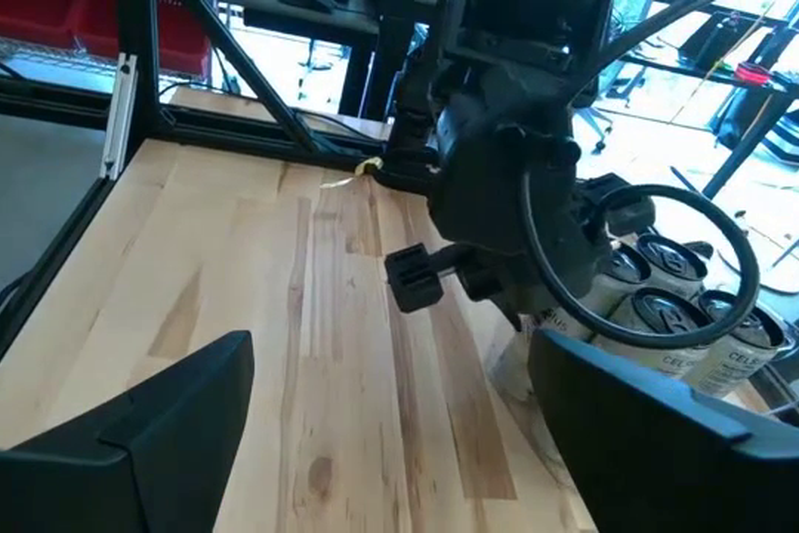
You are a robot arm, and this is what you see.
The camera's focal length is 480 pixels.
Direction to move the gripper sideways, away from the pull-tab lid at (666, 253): left.
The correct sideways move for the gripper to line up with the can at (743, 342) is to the right.
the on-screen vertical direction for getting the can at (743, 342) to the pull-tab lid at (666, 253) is up
